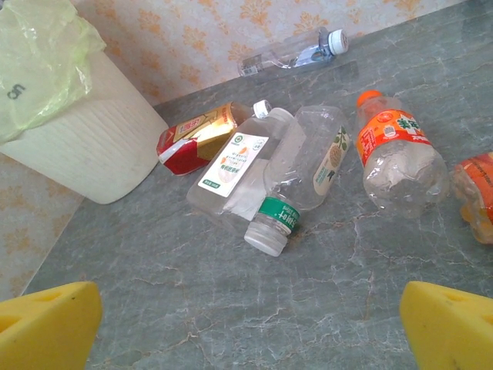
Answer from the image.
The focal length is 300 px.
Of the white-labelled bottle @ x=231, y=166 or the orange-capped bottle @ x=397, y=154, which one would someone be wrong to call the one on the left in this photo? The orange-capped bottle
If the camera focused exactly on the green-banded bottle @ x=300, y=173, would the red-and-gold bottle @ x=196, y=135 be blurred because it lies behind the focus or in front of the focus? Behind the focus
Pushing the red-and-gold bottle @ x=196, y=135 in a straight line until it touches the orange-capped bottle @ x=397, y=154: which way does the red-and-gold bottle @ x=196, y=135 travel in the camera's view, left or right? Right
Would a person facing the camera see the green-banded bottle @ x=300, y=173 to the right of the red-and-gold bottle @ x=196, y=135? No
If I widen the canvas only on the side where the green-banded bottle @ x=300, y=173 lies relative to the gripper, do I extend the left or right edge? Right
